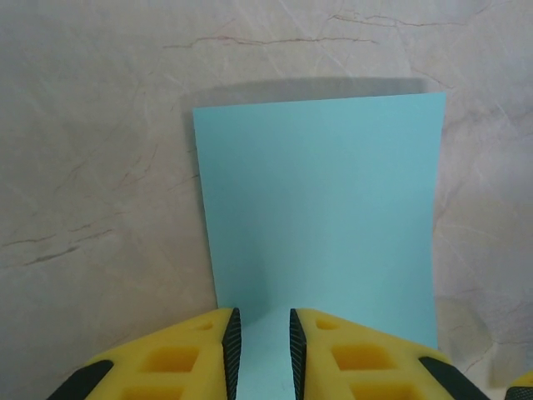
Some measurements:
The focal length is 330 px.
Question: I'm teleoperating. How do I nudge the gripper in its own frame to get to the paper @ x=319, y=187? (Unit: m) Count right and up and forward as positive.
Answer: 0.02, 0.03, 0.03

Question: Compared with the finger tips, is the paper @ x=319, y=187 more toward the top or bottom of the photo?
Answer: top

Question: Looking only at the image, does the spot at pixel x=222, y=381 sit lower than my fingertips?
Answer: yes

